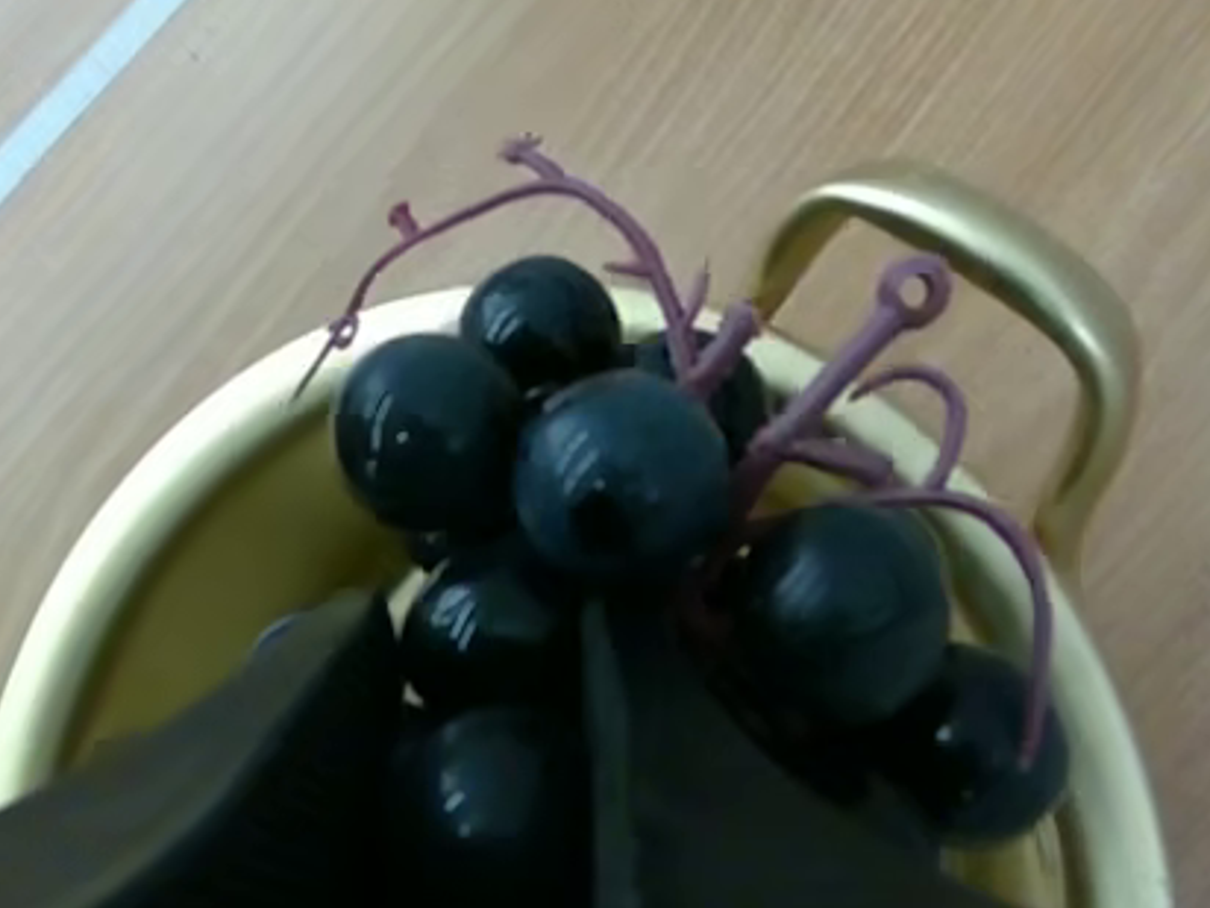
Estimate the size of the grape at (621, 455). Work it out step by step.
Actual size ≈ 2.1 cm
Edges: (621, 371), (621, 586)
Size in pixels = 586 − 371 = 215 px
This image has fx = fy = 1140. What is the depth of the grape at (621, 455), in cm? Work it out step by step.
Distance = focal length × actual size ÷ size in pixels = 1140 × 2.1 ÷ 215 = 11.1 cm
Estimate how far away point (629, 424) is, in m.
0.110
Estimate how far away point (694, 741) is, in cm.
8.2
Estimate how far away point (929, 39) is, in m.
0.237
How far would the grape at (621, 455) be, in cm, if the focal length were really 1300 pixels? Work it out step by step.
Distance = focal length × actual size ÷ size in pixels = 1300 × 2.1 ÷ 215 = 12.7 cm
